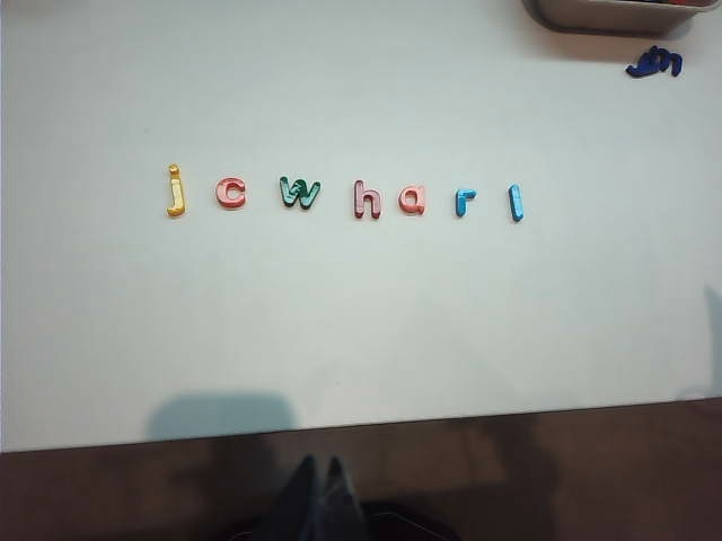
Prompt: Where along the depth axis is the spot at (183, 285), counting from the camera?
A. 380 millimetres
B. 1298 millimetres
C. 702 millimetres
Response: A

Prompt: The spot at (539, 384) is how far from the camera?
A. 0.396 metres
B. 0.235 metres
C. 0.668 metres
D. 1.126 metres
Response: A

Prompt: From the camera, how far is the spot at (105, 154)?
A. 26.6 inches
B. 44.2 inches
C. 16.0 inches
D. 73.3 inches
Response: C

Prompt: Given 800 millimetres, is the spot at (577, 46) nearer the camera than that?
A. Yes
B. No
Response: A

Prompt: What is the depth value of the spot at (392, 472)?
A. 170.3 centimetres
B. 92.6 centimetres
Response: B

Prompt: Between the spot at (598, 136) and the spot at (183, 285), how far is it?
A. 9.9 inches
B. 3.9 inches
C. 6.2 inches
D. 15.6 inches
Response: D

